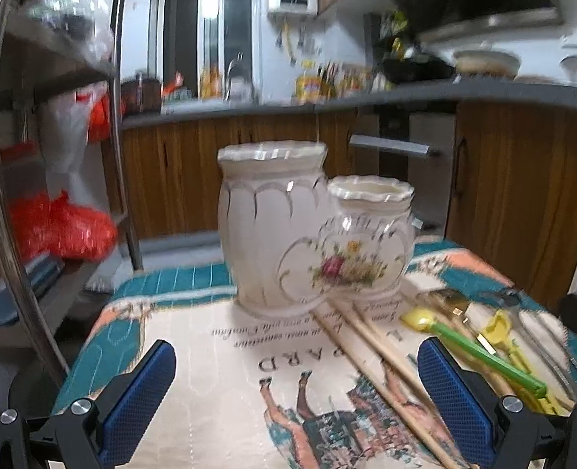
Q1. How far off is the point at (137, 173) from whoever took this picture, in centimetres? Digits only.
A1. 145.8

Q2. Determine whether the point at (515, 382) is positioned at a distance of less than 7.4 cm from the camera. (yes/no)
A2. No

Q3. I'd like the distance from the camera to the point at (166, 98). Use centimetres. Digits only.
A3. 189.8

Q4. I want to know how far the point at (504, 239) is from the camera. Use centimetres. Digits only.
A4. 52.9

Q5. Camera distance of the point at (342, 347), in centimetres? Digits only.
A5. 20.3

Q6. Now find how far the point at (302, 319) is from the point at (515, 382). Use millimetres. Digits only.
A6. 172

